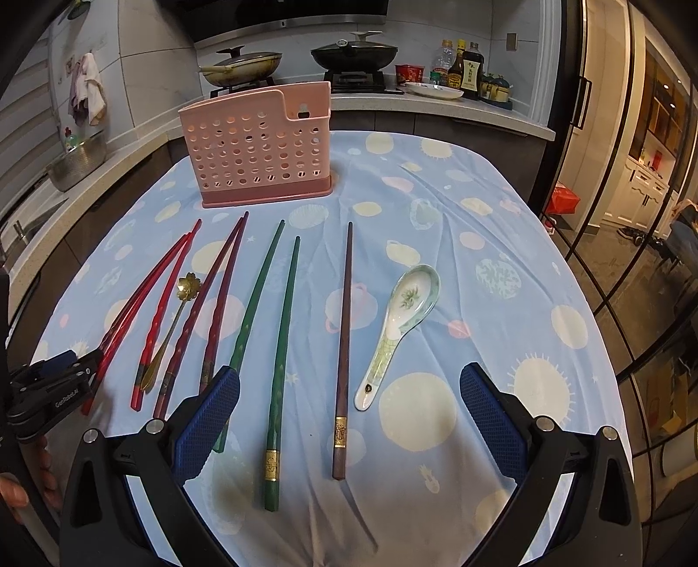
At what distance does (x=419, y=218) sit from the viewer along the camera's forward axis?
0.301 m

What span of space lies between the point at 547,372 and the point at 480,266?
12.4 centimetres

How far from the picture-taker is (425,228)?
0.947 feet

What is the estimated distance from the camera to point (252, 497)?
4.76 inches

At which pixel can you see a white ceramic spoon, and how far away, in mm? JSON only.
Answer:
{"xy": [399, 332], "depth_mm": 201}

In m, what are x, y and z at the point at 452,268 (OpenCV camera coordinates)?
(0.097, -0.024, 0.246)

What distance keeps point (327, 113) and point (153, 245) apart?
279mm

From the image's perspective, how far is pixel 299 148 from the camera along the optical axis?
285 millimetres

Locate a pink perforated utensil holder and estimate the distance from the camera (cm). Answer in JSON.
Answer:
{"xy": [262, 153], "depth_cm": 28.1}

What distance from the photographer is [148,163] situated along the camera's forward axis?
0.582 meters

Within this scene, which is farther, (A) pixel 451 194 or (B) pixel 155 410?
(A) pixel 451 194

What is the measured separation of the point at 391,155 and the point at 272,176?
0.762 ft

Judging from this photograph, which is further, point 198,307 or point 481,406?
point 198,307

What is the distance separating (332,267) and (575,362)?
0.246m

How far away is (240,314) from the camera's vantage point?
212mm

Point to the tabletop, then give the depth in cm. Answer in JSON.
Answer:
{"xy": [480, 271], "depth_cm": 24.5}

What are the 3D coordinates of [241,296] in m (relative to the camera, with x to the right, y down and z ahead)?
(-0.095, 0.003, 0.225)

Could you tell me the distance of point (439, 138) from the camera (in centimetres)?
71.8

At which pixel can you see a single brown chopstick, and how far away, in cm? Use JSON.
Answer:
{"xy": [343, 345], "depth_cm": 19.4}

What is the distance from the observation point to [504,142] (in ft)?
2.298

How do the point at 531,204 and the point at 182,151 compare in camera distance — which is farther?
the point at 531,204
